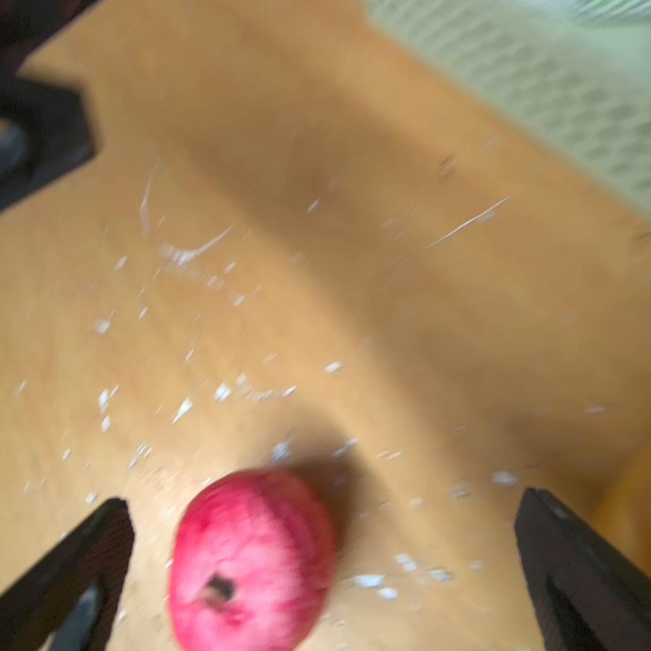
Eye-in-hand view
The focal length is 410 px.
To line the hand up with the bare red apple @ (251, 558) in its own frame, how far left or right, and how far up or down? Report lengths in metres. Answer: 0.027 m left, 0.072 m down.
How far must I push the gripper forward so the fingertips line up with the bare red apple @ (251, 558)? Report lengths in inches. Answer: 1.4 in.
